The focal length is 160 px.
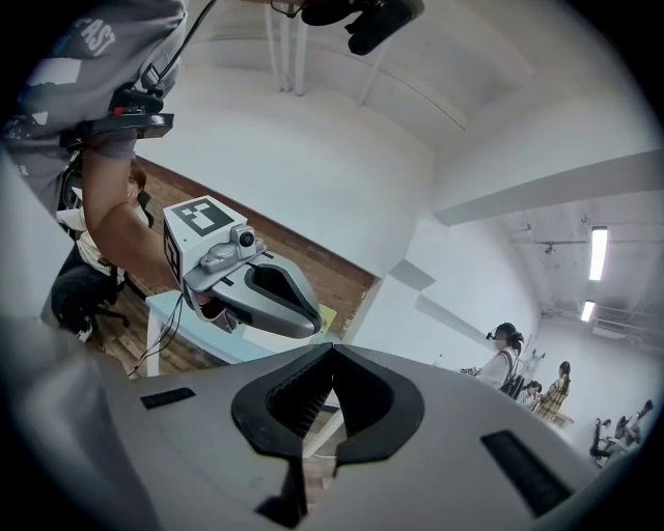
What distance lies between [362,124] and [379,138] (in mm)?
226

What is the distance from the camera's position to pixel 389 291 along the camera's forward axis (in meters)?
1.316

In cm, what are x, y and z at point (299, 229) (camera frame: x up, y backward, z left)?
(30.8, -121.8, 26.8)

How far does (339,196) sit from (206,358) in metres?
1.885

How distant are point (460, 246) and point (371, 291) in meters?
1.189

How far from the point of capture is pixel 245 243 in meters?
0.159

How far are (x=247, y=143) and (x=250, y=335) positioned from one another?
1567mm

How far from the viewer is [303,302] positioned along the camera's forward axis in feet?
0.494

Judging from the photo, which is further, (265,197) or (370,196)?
(370,196)

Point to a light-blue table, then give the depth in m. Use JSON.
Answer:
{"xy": [224, 348], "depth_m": 0.543}

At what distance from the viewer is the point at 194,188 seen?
1.120 metres

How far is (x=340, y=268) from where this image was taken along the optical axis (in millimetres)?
1428

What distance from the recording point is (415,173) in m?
1.375

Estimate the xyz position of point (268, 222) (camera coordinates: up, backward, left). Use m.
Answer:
(0.402, -1.293, 0.568)

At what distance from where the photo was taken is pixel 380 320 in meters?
1.310

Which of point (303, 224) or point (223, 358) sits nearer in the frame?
point (223, 358)

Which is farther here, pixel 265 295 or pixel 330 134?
pixel 330 134

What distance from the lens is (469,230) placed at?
153.1cm
